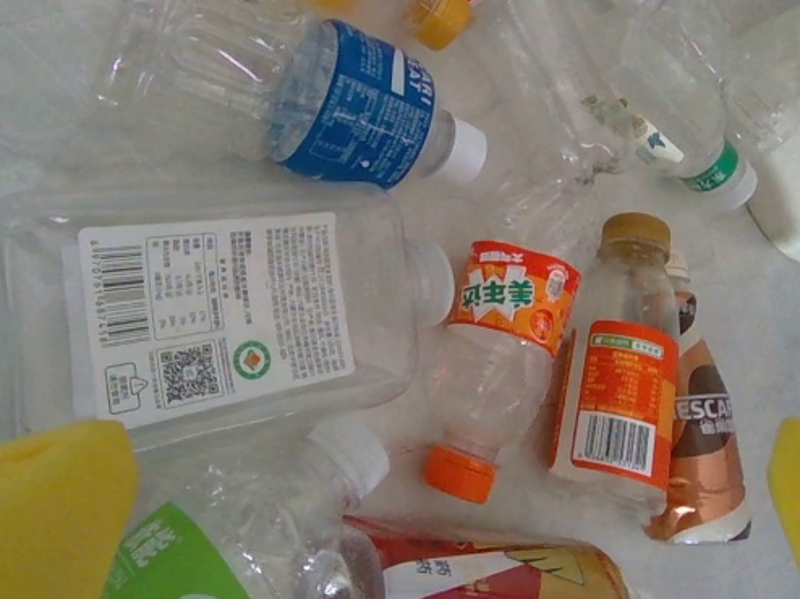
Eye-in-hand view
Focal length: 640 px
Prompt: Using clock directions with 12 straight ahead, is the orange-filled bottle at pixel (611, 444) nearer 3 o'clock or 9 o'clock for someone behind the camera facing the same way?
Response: 3 o'clock

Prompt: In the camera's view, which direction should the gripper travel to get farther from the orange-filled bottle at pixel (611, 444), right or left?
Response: left

